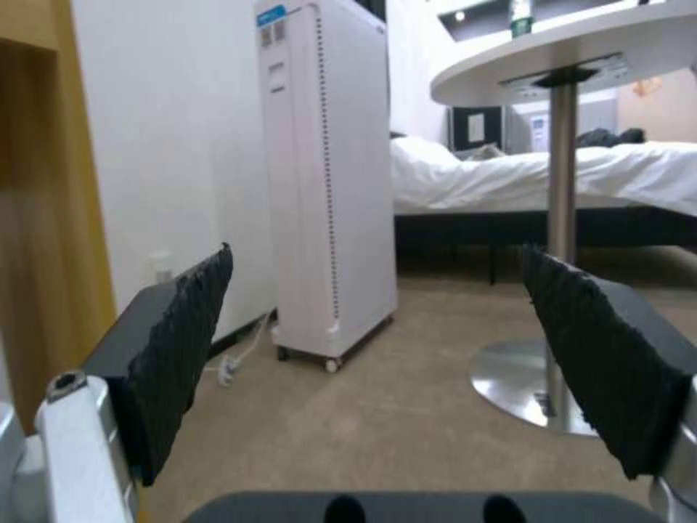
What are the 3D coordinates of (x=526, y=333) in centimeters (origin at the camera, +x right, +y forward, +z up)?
(70.1, 138.5, -21.5)

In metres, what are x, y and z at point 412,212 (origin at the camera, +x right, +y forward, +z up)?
(0.385, 2.135, 0.221)

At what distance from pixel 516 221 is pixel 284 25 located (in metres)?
1.41

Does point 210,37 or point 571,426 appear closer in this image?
point 571,426

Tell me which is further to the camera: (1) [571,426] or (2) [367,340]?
(2) [367,340]

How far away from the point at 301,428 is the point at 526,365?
739 millimetres

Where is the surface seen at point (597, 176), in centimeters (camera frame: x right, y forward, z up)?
(118.7, 166.7, 30.4)

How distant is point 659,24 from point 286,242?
1.04 metres

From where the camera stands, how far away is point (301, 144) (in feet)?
3.78

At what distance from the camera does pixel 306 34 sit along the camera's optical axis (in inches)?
43.03

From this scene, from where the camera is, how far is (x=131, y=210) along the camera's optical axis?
1157mm

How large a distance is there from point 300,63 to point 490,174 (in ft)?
3.96

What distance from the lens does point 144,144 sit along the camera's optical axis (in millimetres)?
1185

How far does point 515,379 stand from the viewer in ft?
3.56

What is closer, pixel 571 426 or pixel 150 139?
pixel 571 426

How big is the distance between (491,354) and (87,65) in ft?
4.78

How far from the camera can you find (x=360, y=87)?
50.60 inches

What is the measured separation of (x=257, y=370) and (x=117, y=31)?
0.96 meters

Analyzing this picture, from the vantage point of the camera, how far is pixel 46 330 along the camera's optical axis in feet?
1.83

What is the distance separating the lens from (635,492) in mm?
688

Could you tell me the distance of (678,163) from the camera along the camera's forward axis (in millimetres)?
1527
